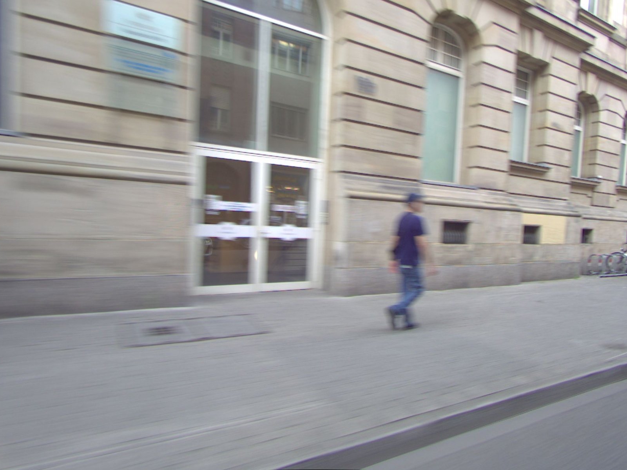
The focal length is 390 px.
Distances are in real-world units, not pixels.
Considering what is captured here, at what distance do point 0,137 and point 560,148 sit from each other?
1273 cm

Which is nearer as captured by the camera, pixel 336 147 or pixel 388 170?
pixel 336 147

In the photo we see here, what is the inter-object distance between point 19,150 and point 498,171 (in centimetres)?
929

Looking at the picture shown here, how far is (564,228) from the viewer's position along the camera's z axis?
10974 mm

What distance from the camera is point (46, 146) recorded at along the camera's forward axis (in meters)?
4.86

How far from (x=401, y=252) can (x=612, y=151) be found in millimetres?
13638

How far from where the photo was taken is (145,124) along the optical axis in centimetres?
547

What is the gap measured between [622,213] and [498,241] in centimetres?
871

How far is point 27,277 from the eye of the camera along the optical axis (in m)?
4.64

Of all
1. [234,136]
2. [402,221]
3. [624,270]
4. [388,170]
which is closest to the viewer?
[402,221]

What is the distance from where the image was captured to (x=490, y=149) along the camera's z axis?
30.0 ft

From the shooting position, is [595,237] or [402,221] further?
[595,237]

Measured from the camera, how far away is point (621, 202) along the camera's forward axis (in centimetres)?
1461

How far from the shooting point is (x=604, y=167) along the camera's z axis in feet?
44.8

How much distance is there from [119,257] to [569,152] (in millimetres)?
14671

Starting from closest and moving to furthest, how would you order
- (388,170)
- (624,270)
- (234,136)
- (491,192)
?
(234,136), (388,170), (491,192), (624,270)

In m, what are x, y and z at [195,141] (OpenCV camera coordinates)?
(-1.90, -1.44, 6.28)

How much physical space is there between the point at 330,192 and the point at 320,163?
0.62m

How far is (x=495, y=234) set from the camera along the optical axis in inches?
357

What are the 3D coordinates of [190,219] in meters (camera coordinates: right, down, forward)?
(-1.86, -0.23, 5.88)

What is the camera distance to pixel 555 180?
11.1m

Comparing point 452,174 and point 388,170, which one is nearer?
point 388,170

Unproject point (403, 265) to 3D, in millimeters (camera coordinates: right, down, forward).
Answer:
(1143, 375, 4847)
